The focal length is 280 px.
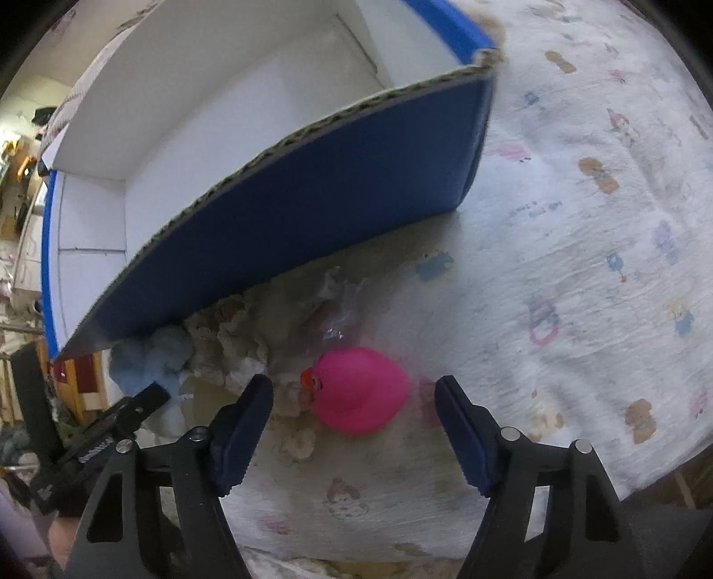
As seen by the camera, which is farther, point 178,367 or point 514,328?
point 178,367

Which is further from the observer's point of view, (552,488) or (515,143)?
(515,143)

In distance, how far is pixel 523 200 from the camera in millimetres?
121

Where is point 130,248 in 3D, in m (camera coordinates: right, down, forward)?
(-0.266, -0.072, 0.239)

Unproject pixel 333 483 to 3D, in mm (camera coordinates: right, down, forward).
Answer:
(-13, 108, 144)

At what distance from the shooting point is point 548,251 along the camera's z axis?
11.4 cm

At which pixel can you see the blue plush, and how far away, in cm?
[147, 356], 17.6 cm

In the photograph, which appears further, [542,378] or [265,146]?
[265,146]

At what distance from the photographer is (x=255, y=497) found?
165 mm

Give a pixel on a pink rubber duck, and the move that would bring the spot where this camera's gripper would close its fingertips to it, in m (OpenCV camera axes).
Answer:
(356, 389), offset (0.000, -0.002, -0.017)

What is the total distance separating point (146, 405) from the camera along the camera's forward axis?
0.148 m

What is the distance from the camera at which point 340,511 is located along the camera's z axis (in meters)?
0.140

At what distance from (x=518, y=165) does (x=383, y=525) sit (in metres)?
0.232

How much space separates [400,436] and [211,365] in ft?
0.440

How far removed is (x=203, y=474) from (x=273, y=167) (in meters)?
0.079

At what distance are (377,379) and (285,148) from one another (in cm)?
10.1

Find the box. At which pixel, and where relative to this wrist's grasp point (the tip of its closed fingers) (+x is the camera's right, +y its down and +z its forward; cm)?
[313,186], offset (-1.0, -6.3, -7.4)

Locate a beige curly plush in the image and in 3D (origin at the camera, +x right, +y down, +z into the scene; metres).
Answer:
(232, 343), at (-0.076, 0.021, 0.159)

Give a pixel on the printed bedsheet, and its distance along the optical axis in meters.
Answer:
(579, 268), 0.107 meters

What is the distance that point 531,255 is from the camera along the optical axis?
0.387 feet

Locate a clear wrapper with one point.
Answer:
[333,311]

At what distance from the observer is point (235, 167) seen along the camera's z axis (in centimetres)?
17.7

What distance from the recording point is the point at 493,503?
48 millimetres
